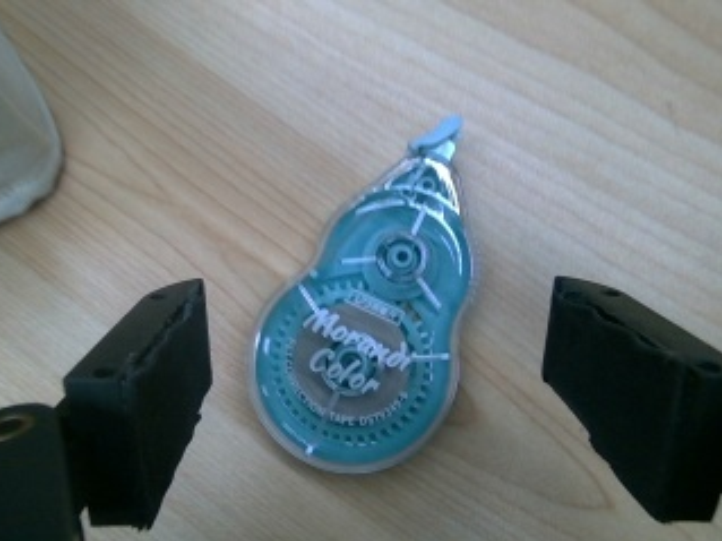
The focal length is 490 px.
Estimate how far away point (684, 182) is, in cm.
13.5
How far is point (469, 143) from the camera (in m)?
0.139
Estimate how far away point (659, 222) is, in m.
0.134
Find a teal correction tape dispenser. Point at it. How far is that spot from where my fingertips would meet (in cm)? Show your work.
Where the fingertips would meet: pixel (373, 300), depth ≈ 11.2 cm
Teal correction tape dispenser: pixel (354, 354), depth ≈ 12.3 cm
Ahead = object depth − fingertip depth = 12.3 − 11.2 = 1.1 cm
Right of the fingertips ≈ -0.4 cm
Down from the fingertips ≈ 1.4 cm
Distance = √(ahead² + right² + down²) = √(1.1² + (-0.4)² + 1.4²) = 1.8 cm
